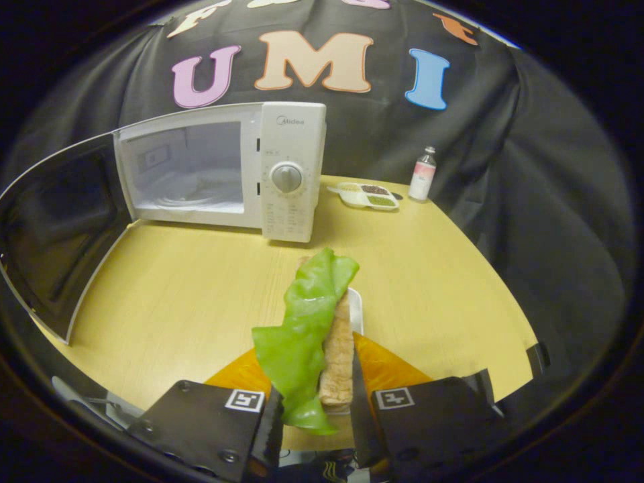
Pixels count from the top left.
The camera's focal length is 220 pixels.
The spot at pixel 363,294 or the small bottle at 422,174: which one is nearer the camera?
the spot at pixel 363,294
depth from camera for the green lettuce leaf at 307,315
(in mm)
100 mm
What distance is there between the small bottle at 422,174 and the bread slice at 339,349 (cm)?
58.9 cm
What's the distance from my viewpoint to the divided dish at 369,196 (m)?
0.548 m
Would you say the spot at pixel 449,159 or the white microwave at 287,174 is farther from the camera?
the spot at pixel 449,159
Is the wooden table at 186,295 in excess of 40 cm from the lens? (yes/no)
no
